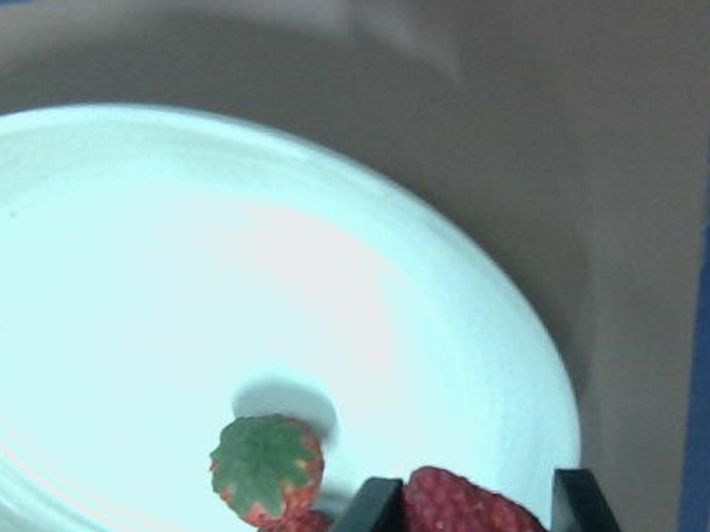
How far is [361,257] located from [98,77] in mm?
70

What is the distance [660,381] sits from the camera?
0.216 meters

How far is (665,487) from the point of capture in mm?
240

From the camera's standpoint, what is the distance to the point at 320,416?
0.766 ft

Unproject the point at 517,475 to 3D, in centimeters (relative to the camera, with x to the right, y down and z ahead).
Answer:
(4.4, 5.7, 21.7)

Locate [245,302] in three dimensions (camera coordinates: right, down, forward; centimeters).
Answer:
(-2.8, 1.0, 21.3)

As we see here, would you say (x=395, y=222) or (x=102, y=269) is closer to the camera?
(x=395, y=222)

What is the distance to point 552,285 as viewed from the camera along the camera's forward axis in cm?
20.2

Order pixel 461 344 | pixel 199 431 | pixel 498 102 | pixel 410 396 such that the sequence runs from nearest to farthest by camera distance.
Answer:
1. pixel 498 102
2. pixel 461 344
3. pixel 410 396
4. pixel 199 431

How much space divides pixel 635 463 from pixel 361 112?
0.441 ft

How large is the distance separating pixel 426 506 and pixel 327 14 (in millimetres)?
100

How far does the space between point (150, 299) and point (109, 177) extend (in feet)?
0.130

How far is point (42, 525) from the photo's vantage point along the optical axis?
27.1cm

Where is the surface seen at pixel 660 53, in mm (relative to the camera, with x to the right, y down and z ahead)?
(62, -43, 165)

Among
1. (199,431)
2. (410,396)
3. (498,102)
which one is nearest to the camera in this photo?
(498,102)

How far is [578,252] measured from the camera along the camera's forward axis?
196 millimetres

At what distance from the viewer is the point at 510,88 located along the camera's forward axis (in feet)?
0.573

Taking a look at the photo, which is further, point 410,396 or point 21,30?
point 410,396

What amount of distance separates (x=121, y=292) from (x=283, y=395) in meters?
0.052

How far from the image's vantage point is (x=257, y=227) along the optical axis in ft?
0.640

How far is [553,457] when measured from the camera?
0.206 meters

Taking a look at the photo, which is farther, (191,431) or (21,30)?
(191,431)

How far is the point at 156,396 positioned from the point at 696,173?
158 millimetres
